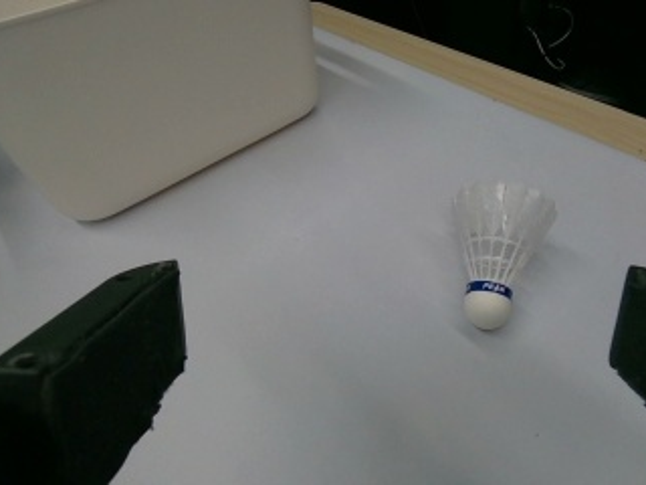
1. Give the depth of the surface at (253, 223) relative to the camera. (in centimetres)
32.8 centimetres
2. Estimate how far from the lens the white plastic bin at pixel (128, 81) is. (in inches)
11.4 inches
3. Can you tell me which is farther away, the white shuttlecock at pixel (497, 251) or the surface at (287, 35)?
the surface at (287, 35)
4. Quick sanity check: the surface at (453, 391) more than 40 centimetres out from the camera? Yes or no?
no
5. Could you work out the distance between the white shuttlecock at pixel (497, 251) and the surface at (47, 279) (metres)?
0.298 metres
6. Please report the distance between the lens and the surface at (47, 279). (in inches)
12.4 inches
